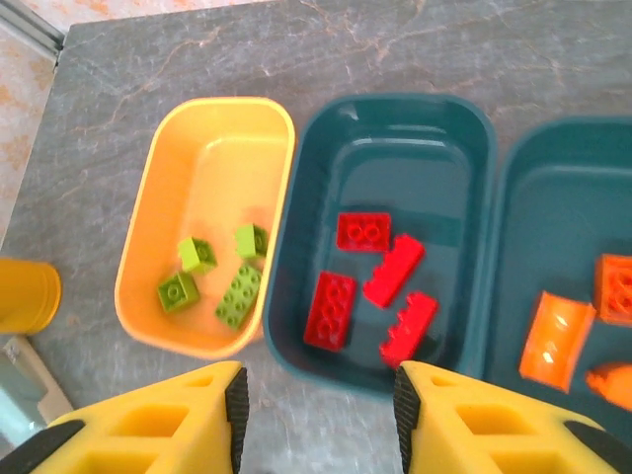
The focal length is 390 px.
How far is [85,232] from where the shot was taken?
49.6cm

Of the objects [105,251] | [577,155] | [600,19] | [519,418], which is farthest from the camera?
[105,251]

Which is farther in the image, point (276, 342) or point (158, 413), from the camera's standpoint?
point (276, 342)

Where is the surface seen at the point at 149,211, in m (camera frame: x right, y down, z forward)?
(-0.180, -0.023, 0.405)

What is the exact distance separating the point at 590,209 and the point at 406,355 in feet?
0.632

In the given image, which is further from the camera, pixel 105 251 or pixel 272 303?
pixel 105 251

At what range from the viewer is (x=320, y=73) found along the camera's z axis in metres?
0.432

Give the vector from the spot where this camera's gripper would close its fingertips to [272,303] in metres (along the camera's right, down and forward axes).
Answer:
(-0.041, 0.023, 0.230)

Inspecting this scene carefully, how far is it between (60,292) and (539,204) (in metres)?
0.549

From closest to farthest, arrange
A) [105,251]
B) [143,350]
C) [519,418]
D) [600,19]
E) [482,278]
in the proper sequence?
1. [519,418]
2. [482,278]
3. [600,19]
4. [143,350]
5. [105,251]

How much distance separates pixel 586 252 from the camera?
309 mm

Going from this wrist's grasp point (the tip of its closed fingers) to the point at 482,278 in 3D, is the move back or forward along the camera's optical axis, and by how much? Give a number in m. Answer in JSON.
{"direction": "forward", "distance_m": 0.178}

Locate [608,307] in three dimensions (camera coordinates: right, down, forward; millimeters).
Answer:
(214, 55, 283)

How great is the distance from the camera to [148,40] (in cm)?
53.5

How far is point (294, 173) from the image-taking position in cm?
33.9

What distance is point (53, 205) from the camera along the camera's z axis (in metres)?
0.526

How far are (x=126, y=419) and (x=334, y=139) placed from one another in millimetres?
338

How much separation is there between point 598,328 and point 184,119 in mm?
426

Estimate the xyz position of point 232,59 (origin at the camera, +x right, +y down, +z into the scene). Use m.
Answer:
(-0.109, -0.217, 0.478)

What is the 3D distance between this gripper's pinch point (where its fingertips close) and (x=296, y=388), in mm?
295

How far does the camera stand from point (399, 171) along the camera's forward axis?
0.375 m

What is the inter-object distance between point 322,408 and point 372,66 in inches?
13.75

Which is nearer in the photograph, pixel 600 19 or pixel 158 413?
pixel 158 413

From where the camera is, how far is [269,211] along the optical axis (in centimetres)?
41.0

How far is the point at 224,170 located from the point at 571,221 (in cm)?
34.5

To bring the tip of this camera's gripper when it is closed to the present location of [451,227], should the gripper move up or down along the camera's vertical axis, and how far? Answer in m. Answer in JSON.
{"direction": "up", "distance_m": 0.041}

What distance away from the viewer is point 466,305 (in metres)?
0.299
